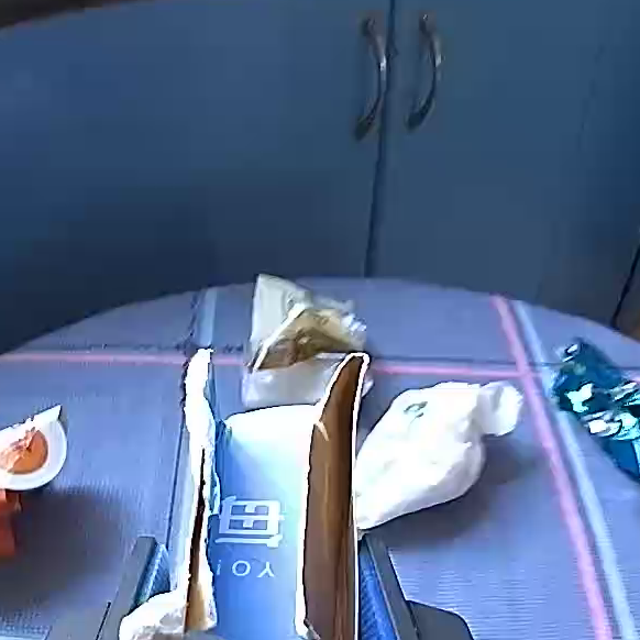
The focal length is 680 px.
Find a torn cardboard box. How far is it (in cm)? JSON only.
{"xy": [273, 541], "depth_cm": 10.7}
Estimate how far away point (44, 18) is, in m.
0.34
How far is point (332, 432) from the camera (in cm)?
12.1
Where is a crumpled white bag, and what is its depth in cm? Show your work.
Location: (427, 448)
Endpoints: (412, 389), (453, 501)
Span in pixels = sqrt((453 - 412)^2 + (501 - 389)^2) = 119 px
Actual span ≈ 5.0 cm
Depth = focal length * actual span / span in pixels = 680 * 5.0 / 119 = 28.6 cm
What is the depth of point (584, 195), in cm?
84.4
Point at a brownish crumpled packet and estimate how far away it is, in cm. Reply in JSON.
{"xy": [300, 343], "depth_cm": 30.1}
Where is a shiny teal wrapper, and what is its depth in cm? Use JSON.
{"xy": [608, 409], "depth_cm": 28.3}
